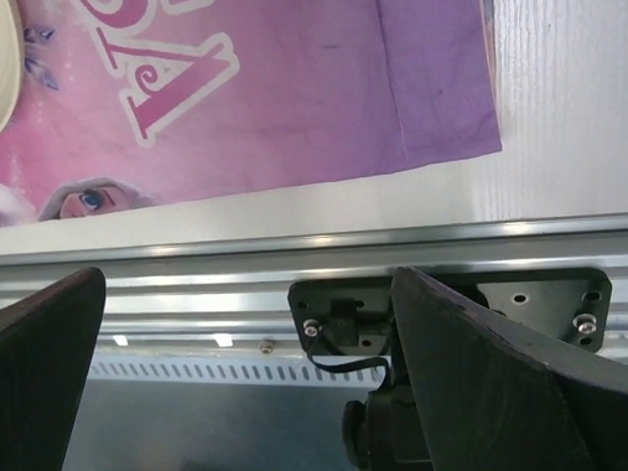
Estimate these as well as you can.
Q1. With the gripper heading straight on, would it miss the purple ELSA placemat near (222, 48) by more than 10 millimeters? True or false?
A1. True.

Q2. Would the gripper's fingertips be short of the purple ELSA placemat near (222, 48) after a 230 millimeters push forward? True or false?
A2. False.

